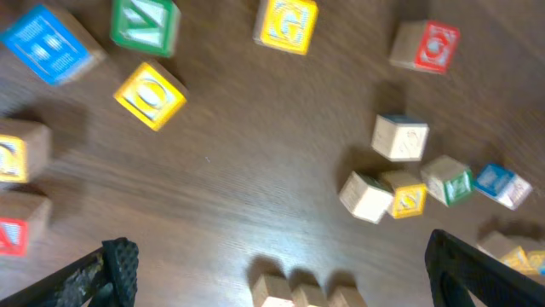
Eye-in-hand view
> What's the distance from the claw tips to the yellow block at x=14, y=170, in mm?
178 millimetres away.
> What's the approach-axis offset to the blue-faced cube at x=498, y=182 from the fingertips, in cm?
17 centimetres.
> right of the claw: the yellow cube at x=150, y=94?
no
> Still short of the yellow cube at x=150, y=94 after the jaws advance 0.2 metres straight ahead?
no
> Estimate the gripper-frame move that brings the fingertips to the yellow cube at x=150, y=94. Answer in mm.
It's 75 millimetres left, 30 millimetres up and 99 millimetres forward.
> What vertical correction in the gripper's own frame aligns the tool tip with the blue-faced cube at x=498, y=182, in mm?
You'd move 78 millimetres down.
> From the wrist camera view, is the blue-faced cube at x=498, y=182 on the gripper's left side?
no
